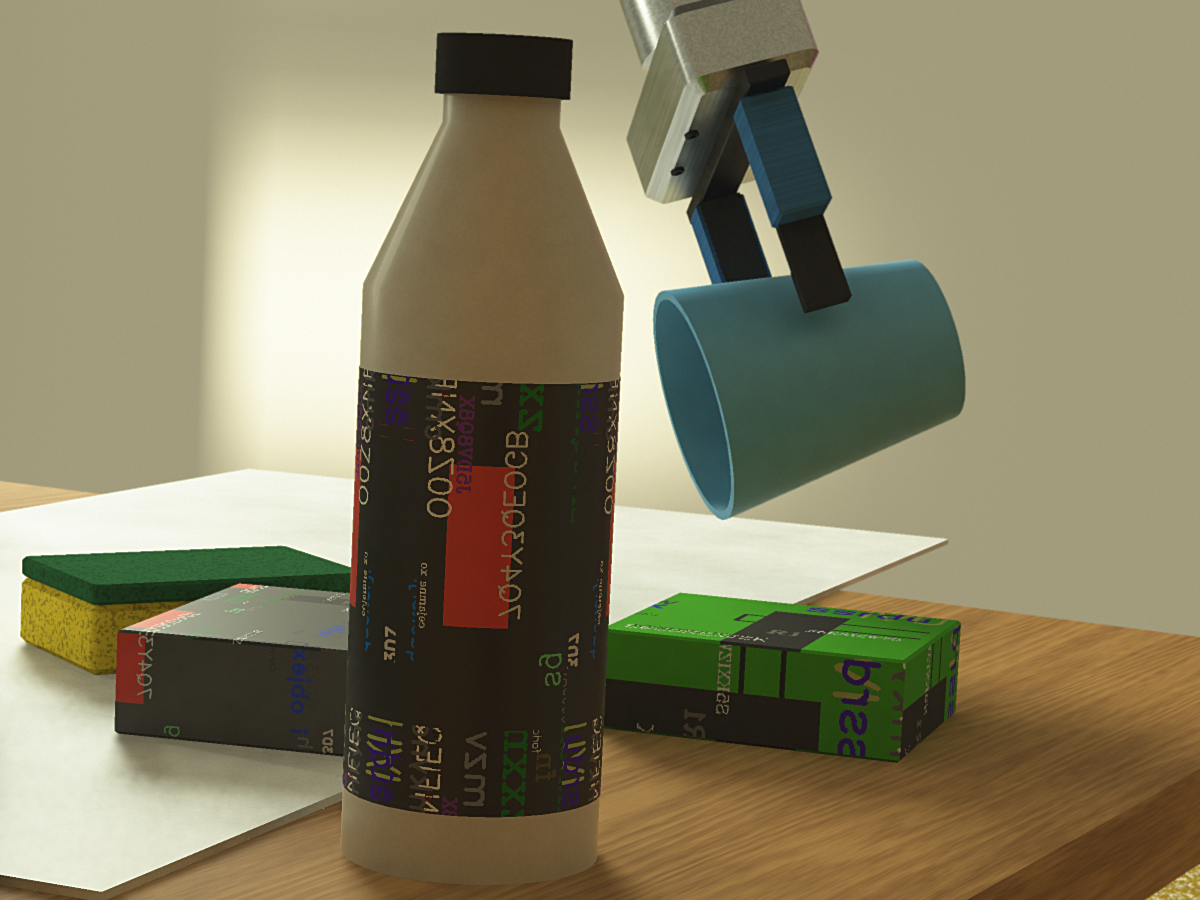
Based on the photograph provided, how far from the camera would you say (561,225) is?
0.599 metres

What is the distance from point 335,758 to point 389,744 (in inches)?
4.22

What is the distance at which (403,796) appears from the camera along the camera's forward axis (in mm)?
603

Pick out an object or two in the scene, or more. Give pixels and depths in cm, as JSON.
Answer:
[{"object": "box", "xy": [782, 675], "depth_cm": 75.3}]

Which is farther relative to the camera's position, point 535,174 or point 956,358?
point 956,358

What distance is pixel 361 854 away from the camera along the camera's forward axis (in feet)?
2.011

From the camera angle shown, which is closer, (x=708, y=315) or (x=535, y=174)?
(x=535, y=174)

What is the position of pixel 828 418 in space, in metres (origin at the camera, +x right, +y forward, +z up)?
(0.075, 0.912, 0.010)

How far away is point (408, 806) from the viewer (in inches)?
23.73

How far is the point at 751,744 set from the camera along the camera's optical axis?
75.8 centimetres

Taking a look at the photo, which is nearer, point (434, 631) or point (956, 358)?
point (434, 631)

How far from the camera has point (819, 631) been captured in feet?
2.563

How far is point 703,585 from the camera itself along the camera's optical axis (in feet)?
3.356

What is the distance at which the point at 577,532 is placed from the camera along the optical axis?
60.3cm

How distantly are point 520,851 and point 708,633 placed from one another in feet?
0.576

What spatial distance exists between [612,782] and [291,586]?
0.162 meters

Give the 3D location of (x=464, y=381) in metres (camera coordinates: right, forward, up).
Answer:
(-0.029, 0.590, 0.015)

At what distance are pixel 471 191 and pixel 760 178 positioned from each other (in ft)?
1.062
